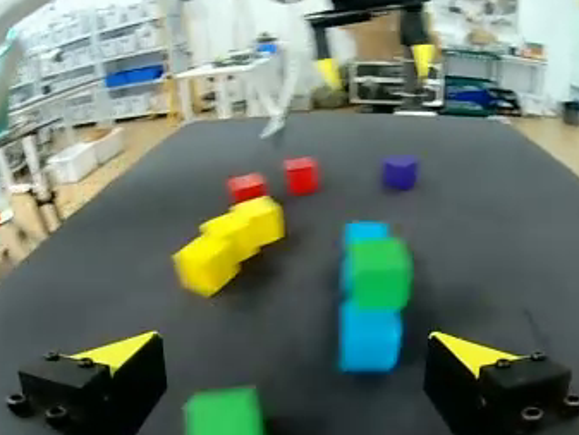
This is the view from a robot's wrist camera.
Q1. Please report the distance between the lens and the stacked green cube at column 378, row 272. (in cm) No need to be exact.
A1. About 18 cm.

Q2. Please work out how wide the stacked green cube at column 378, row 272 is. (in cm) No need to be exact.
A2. About 3 cm.

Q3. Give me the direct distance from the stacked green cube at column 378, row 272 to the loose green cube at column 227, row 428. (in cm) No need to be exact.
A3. About 11 cm.

